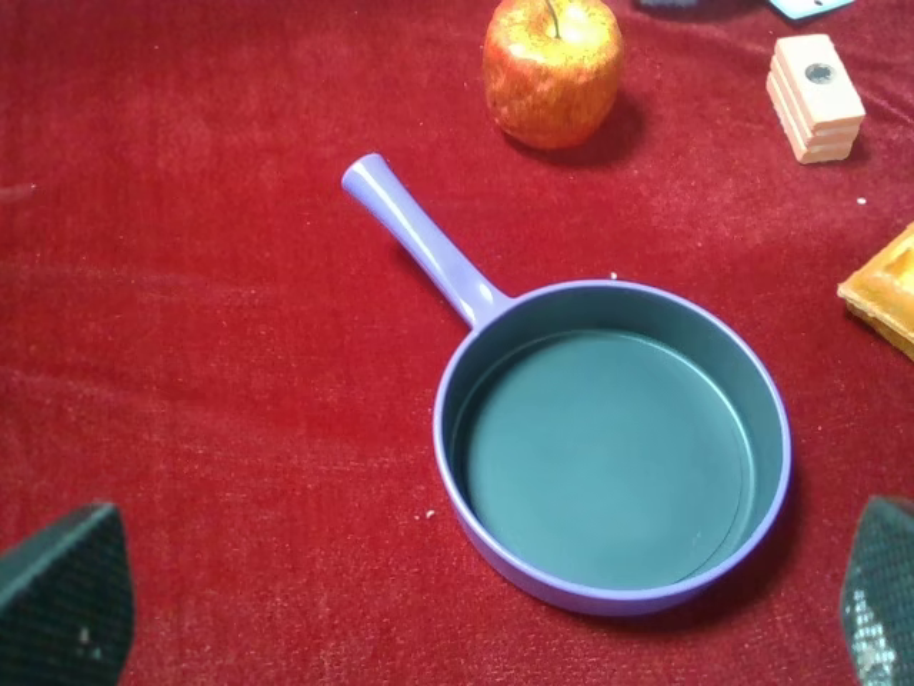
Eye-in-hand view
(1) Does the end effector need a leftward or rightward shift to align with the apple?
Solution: right
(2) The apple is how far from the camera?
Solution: 42.9 centimeters
